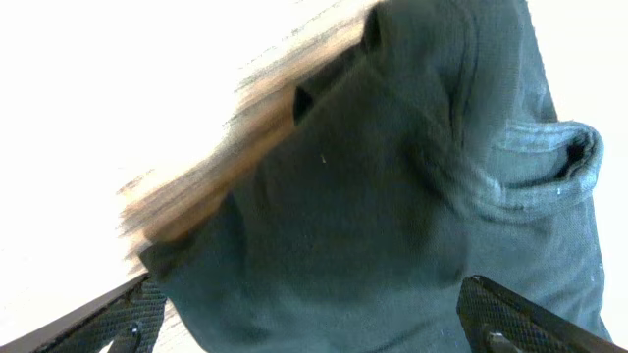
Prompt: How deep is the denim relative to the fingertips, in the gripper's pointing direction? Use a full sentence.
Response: For the fingertips to be even with the denim, the arm must advance 1.5 cm.

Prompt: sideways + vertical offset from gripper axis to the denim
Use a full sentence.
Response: Aiming the tool tip at the denim without moving forward requires 3.5 cm to the right and 2.8 cm up.

